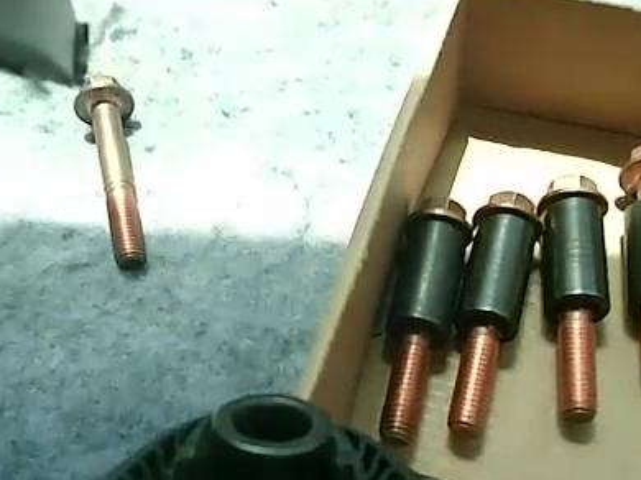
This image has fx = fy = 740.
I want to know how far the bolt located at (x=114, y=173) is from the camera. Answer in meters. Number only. 0.246
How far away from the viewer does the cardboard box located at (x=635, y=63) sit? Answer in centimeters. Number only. 23.6
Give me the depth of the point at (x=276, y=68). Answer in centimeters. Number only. 28.7
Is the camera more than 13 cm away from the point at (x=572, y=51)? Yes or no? yes
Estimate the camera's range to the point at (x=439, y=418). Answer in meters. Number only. 0.200
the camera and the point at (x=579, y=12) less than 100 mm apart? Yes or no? no
